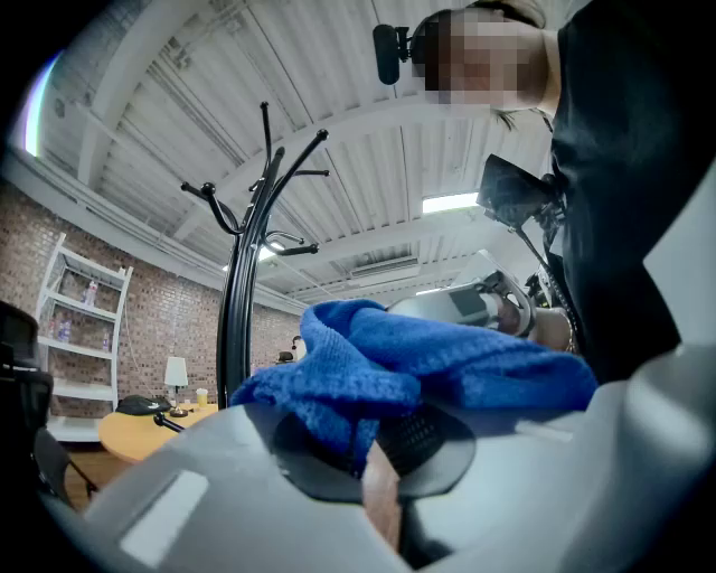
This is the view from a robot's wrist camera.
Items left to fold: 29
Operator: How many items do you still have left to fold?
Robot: I have 29 items left to fold.
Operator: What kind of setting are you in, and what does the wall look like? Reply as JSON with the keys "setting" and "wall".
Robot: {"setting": "indoor room", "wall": "brick"}
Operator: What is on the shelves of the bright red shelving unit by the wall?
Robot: The shelving unit is white, not red; it holds a few small items.
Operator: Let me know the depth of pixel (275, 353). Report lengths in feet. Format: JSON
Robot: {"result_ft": 12.6}
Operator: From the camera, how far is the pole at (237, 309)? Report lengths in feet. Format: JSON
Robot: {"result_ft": 0.7}
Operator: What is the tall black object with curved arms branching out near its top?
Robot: It is a coat rack.
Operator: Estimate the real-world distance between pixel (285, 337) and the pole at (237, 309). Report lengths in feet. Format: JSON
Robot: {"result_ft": 15.8}
